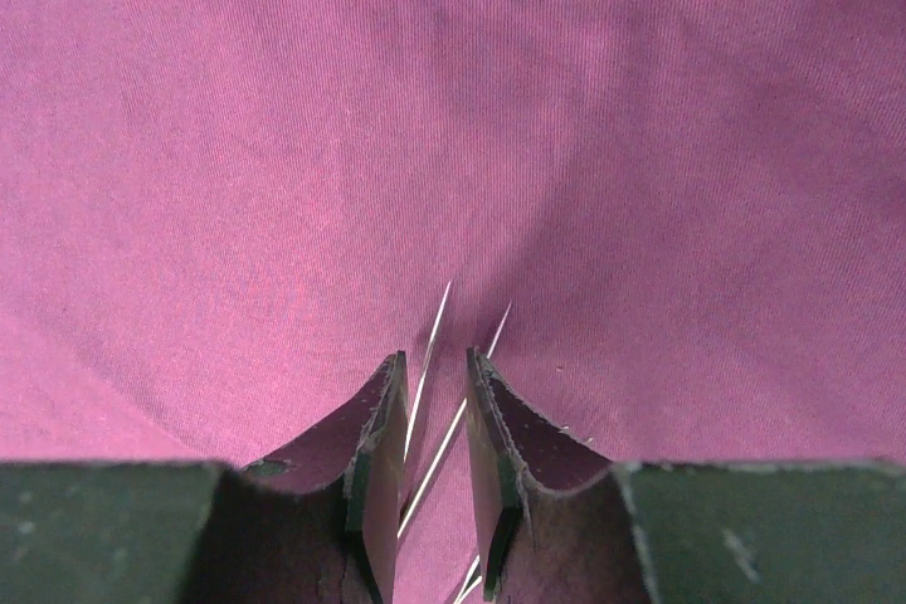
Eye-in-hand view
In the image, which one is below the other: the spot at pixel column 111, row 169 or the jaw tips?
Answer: The jaw tips.
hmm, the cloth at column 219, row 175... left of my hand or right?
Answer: left
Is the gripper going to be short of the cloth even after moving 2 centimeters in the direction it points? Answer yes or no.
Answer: Yes.
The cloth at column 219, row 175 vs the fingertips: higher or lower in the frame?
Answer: Higher.
